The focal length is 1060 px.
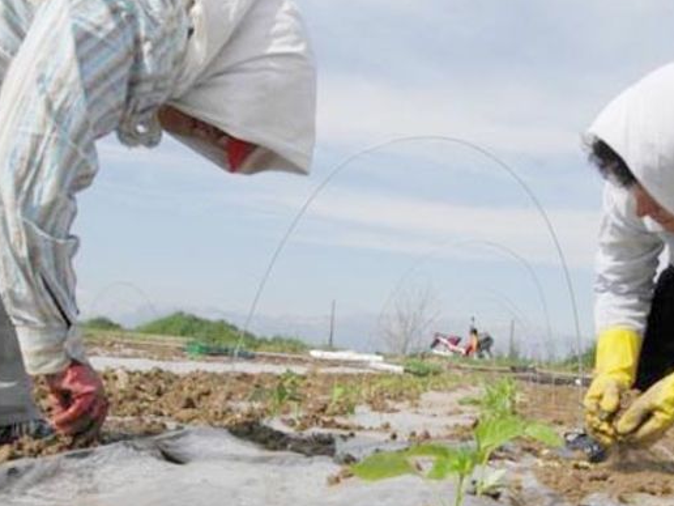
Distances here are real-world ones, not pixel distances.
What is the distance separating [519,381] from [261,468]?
6725 mm

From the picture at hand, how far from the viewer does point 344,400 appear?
4403mm

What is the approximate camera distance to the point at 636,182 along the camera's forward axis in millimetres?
2699

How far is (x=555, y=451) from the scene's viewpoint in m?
2.96

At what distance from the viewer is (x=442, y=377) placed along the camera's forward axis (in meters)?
8.09

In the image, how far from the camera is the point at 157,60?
82.7 inches

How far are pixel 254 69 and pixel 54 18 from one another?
1.41 ft

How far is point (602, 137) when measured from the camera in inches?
104

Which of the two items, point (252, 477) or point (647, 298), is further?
point (647, 298)

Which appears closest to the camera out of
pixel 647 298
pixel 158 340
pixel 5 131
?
pixel 5 131

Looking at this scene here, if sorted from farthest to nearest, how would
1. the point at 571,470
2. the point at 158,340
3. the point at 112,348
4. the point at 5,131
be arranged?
the point at 158,340 → the point at 112,348 → the point at 571,470 → the point at 5,131

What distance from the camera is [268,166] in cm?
236

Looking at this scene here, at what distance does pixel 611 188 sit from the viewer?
3.08 meters

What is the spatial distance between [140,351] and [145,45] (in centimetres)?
744

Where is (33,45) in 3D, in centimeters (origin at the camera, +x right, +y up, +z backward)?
(-58, 39, -199)

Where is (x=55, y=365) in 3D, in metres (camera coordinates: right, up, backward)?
(-0.54, -0.21, -2.00)

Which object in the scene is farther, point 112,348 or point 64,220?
point 112,348

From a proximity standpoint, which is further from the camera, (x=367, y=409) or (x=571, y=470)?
(x=367, y=409)

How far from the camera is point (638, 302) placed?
3225mm

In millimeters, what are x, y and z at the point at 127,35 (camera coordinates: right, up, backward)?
(-410, 424, -2060)

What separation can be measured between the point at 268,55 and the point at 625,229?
4.54 ft

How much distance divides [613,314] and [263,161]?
136 cm

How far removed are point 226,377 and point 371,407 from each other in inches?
62.1
